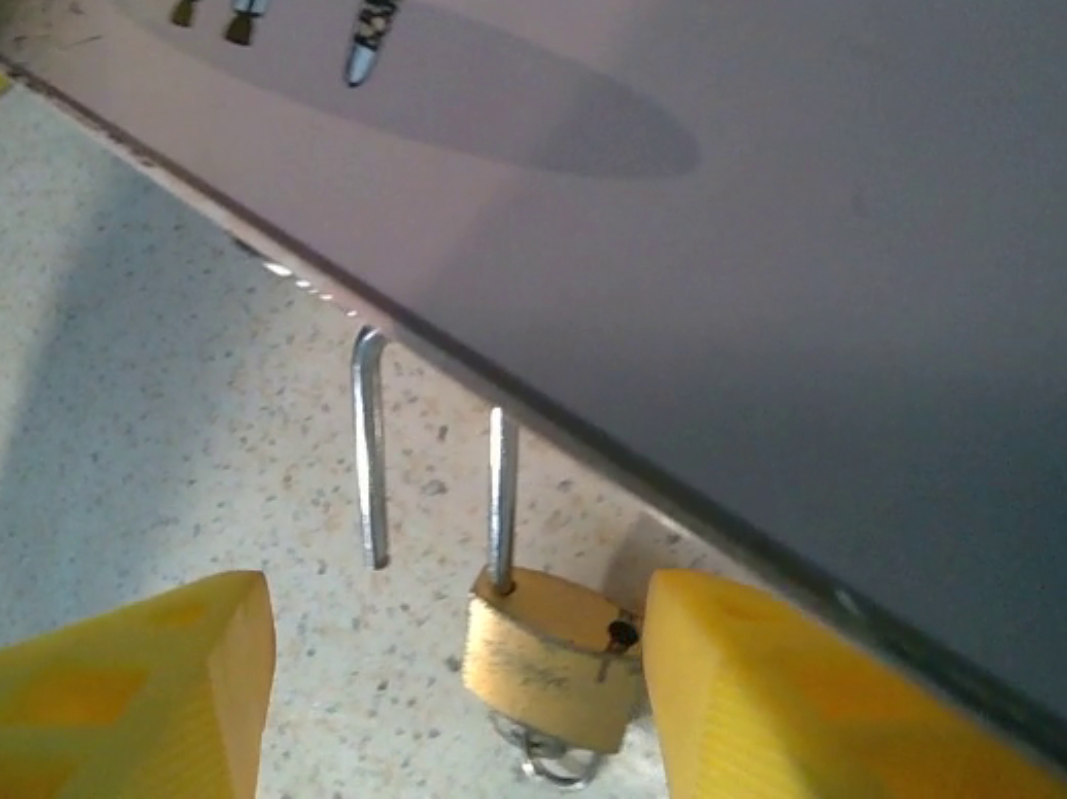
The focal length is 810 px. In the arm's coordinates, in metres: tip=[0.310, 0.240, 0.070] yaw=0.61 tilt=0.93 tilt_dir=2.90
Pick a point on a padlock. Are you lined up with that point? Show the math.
Padlock: pixel (551, 651)
Going straight down, the gripper lands at: (691, 565)
Gap right in the image ≈ -0.016 m
Gap up in the image ≈ -0.014 m
Image right, in the arm's axes = (cos(yaw), sin(yaw)) = (cos(0.61), sin(0.61)) = (0.820, 0.573)
Image up, in the arm's axes = (-sin(yaw), cos(yaw)) = (-0.573, 0.820)
Move = gap right × image right + gap up × image up = -0.016 × (0.820, 0.573) + (-0.014) × (-0.573, 0.820) = (-0.005, -0.021) m
Goal = tip + move = (0.310, 0.240) + (-0.005, -0.021) = (0.305, 0.219) m
Distance to move = √((-0.005)² + (-0.021)²) = 0.022 m
Lined up (within 0.02 m)? 0.022 ≥ 0.02, so no
